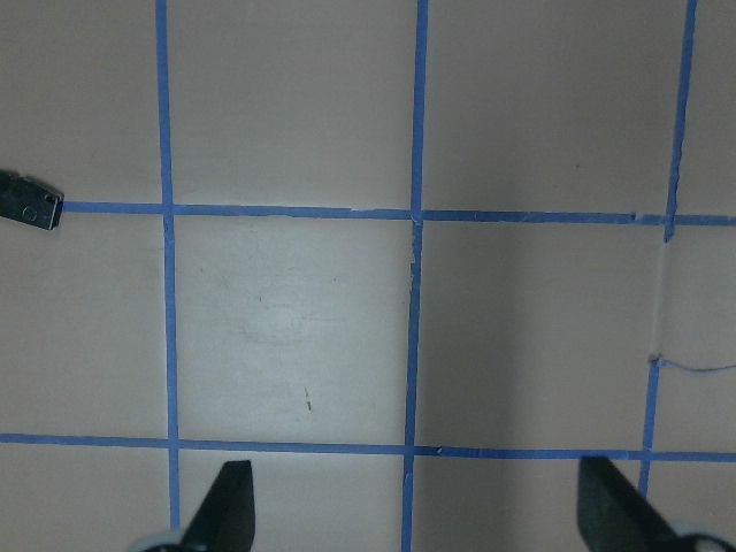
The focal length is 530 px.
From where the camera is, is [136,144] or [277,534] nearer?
[136,144]

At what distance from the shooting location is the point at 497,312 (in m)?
0.53

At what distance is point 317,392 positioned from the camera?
1.771ft

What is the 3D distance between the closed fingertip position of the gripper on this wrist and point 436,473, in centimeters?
41.8

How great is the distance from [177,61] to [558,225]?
39.2 cm

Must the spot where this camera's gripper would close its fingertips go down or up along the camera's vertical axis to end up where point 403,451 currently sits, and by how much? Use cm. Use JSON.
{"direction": "down", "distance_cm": 12.0}

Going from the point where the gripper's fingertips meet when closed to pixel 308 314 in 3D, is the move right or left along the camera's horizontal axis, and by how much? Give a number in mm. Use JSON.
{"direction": "left", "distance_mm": 74}

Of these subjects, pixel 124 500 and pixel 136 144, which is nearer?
pixel 136 144

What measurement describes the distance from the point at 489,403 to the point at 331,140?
0.992 ft

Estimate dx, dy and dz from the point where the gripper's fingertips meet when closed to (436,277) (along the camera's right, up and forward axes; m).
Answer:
(0.052, 0.058, 0.362)

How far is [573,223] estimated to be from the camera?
1.686 ft

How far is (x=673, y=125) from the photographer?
19.70 inches

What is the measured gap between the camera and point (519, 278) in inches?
20.55

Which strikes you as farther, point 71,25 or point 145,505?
point 145,505

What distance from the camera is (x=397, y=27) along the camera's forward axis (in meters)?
0.49

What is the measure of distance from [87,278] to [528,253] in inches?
17.06

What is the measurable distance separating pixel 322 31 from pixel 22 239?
1.162 feet

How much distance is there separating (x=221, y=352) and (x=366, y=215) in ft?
0.66

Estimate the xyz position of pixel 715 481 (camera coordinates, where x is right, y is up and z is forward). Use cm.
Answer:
(35.6, -21.0, 54.8)

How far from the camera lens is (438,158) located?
50.7cm

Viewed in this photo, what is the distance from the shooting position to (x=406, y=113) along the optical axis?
0.50 m

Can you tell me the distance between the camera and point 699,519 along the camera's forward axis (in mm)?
553

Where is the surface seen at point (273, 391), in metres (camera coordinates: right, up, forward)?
(-0.099, -0.115, 0.540)

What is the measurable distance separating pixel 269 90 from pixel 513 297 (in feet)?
1.00

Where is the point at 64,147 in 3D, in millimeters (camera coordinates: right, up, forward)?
(-293, 125, 510)
